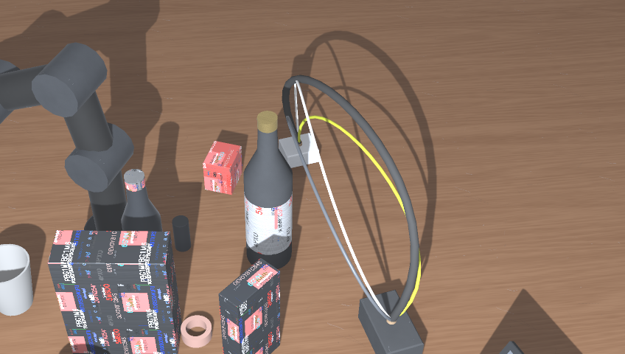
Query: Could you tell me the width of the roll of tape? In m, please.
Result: approximately 0.04 meters
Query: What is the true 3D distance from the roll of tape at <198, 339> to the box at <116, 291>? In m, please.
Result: approximately 0.17 meters
